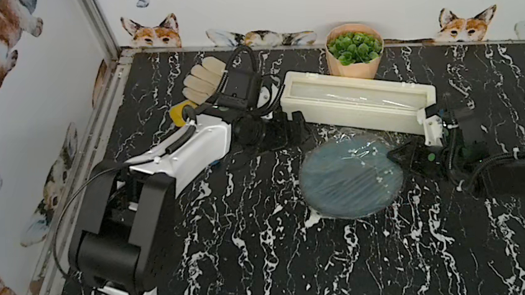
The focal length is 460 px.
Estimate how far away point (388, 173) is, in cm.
95.9
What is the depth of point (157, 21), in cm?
120.4
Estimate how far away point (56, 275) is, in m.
0.886
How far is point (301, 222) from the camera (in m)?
0.931
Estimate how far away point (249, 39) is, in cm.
126.3
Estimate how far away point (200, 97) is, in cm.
113.3
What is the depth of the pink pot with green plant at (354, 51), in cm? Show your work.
Opposite edges: (326, 51), (381, 51)
True size ≈ 12.5 cm
Size in pixels = 381 - 326 = 55 px
Distance = focal length * true size / size in pixels = 460 * 12.5 / 55 = 104.5 cm
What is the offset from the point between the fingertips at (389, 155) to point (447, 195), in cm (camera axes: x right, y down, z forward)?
11.7, 8.0, -2.5
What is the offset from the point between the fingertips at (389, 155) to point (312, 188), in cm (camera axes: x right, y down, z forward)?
-16.4, 6.2, -3.7
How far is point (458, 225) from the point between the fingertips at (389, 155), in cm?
19.3
